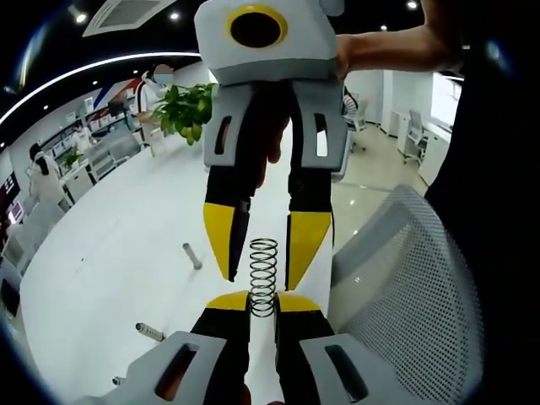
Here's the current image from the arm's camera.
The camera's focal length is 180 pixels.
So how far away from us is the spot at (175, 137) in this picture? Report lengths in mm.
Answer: Approx. 1088 millimetres
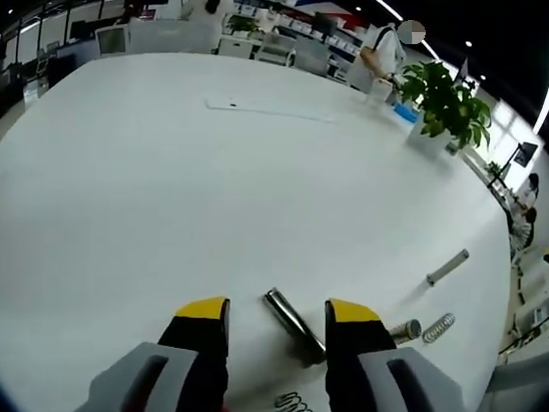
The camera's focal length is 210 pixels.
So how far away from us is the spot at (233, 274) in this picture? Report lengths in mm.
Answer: Approx. 140 millimetres
